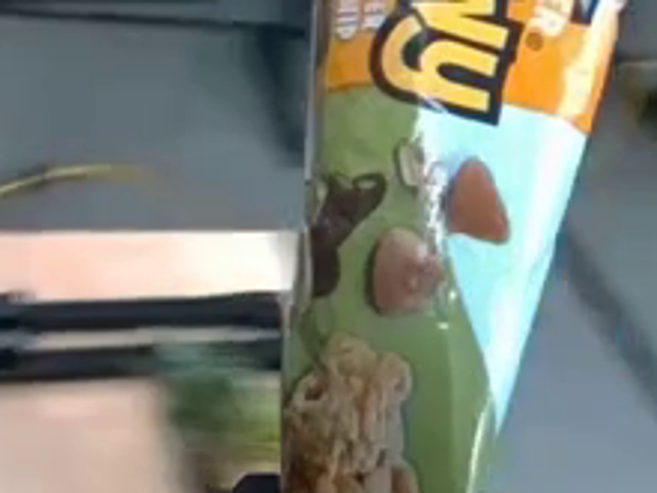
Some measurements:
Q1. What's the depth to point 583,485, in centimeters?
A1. 199.6 cm

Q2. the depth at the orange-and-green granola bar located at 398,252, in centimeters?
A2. 9.1 cm

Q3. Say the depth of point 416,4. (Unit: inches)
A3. 3.7 in

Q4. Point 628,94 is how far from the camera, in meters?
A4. 3.496 m

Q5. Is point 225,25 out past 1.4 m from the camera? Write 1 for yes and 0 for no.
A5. 1

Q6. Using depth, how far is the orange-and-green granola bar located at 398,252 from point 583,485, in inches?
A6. 80.0 in

